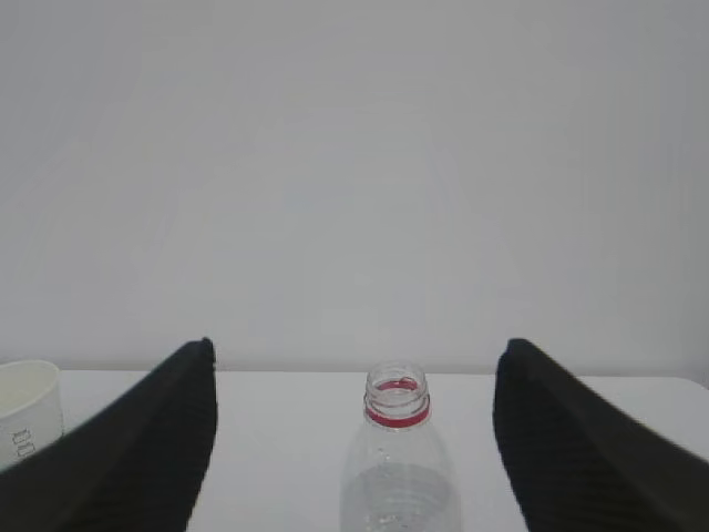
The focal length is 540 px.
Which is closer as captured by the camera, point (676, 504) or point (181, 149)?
point (676, 504)

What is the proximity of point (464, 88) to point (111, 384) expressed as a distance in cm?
49.5

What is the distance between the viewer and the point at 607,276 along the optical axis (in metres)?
0.593

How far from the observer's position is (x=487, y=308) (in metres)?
0.612

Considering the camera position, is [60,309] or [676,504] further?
[60,309]

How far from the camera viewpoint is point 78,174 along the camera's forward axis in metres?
0.570

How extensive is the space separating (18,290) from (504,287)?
551 millimetres

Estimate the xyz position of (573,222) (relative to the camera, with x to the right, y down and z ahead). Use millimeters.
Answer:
(226, -25, 570)

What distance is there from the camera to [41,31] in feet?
1.686

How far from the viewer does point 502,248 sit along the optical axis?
0.585 metres

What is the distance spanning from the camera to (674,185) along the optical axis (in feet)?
1.802

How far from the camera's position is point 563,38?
50.1cm

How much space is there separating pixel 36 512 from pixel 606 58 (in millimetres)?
556

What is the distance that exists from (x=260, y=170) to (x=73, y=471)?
0.505 meters

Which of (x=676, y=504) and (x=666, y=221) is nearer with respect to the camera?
(x=676, y=504)

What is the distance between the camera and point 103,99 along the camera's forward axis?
53.7 cm

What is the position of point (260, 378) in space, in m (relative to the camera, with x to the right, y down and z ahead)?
(-0.109, 0.151, 0.619)

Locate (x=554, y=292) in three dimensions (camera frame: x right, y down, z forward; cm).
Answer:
(21.8, 5.1, 60.2)

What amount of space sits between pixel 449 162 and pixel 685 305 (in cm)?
31.0

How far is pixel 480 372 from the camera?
64.4 centimetres

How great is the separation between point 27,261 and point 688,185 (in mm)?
706
